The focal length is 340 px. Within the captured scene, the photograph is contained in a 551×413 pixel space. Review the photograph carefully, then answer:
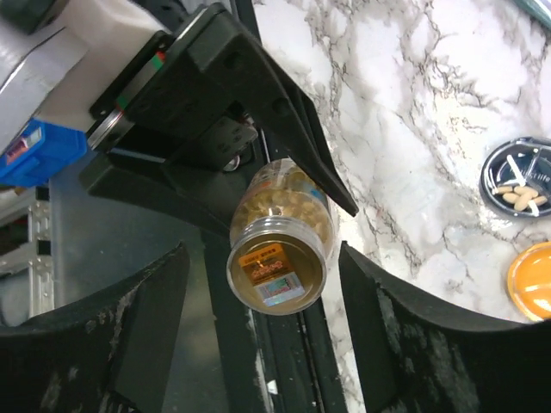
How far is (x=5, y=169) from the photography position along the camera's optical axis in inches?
25.25

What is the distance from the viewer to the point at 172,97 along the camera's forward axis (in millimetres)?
146

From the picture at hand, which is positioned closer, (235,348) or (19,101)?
(19,101)

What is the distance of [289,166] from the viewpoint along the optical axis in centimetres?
19.2

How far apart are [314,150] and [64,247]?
0.665 metres

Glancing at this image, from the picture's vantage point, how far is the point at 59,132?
2.048 feet

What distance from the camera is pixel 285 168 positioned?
18.8 centimetres

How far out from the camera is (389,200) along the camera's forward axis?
377 mm

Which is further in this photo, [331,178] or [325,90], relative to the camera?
[325,90]

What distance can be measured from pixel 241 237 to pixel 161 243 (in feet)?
1.424

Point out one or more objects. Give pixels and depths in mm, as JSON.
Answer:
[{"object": "orange dish", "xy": [532, 280], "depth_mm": 301}, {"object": "dark dish", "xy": [521, 189], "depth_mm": 309}]

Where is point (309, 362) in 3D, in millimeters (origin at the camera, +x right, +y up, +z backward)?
(37, -183, -398)

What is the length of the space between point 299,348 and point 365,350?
1.063ft

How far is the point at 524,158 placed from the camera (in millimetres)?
308

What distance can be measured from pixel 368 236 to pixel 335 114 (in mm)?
158

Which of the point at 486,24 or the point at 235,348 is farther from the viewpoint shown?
the point at 235,348

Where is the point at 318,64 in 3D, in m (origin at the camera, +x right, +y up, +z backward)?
(0.054, 0.189, -0.444)

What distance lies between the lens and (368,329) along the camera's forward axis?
0.324 feet
